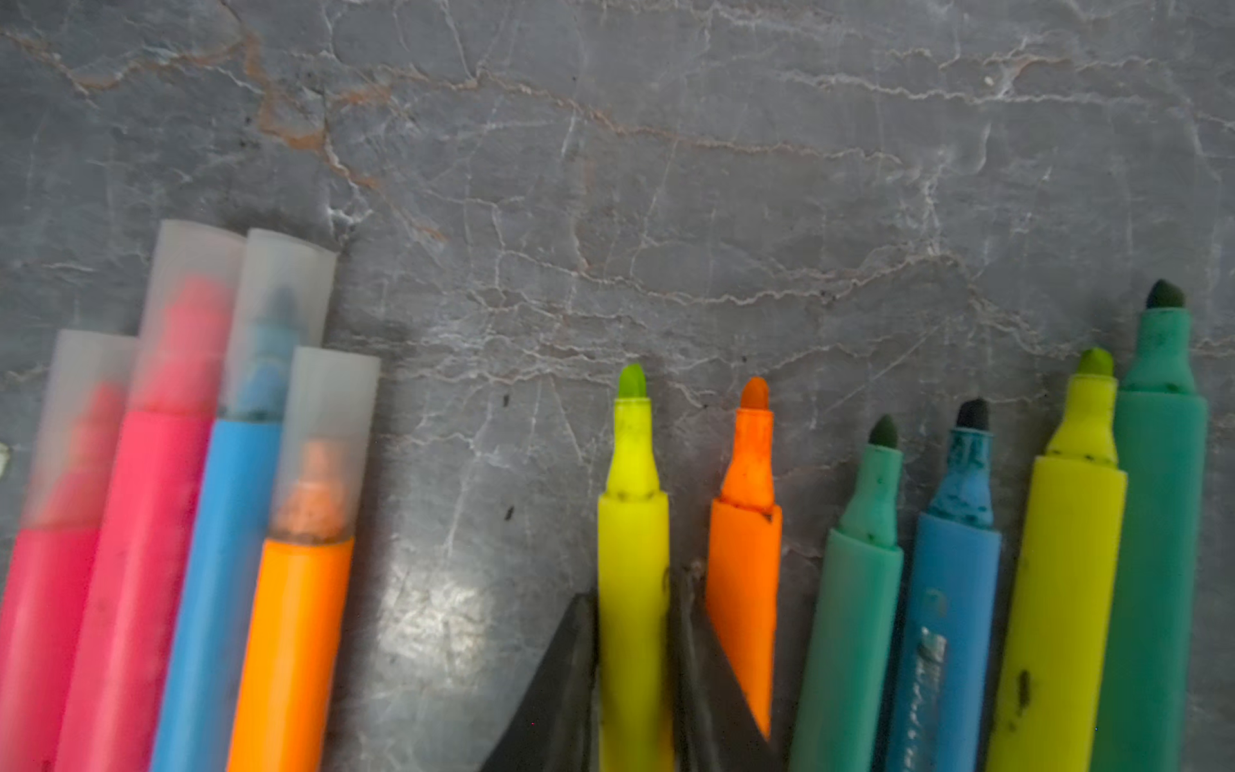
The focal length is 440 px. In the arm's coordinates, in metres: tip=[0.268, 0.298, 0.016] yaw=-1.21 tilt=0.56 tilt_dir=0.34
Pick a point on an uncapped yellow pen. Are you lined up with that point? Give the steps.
Uncapped yellow pen: pixel (631, 509)
Spot straight below the gripper: (628, 620)
Error right in the image ≈ 0.001 m
Error up in the image ≈ 0.024 m
Image right, in the arm's axes = (cos(yaw), sin(yaw)) = (cos(-1.21), sin(-1.21)) = (0.353, -0.936)
Image up, in the arm's axes = (-sin(yaw), cos(yaw)) = (0.936, 0.353)
Move = error right × image right + error up × image up = 0.001 × (0.353, -0.936) + 0.024 × (0.936, 0.353) = (0.023, 0.008) m
New position = tip + move = (0.268, 0.298) + (0.023, 0.008) = (0.291, 0.306) m
Distance to move = √(0.023² + 0.008²) = 0.024 m
Lined up (within 0.02 m)? 0.024 ≥ 0.02, so no
